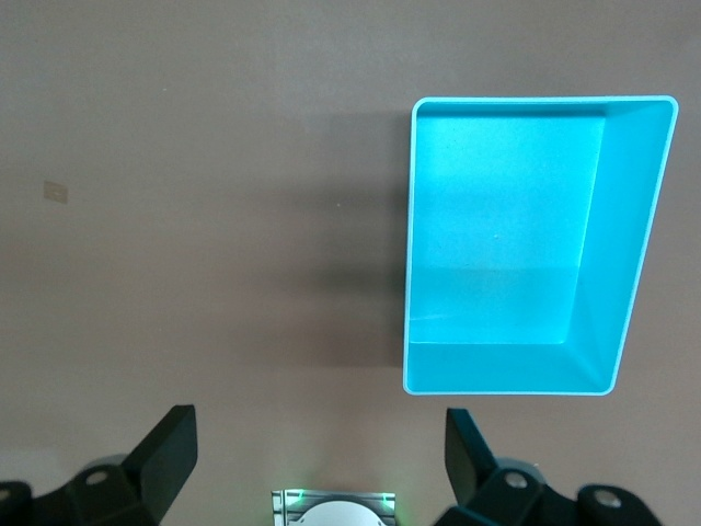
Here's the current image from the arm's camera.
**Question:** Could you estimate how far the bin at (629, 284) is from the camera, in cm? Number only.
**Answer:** 44.0

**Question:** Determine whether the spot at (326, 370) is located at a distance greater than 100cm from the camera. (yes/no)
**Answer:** No

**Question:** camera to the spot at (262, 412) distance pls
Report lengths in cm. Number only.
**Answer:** 62.4

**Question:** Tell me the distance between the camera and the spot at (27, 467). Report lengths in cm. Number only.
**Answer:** 67.0

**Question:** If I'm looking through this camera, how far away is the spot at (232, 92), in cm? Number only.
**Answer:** 47.9

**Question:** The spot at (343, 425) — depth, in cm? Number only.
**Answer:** 62.8

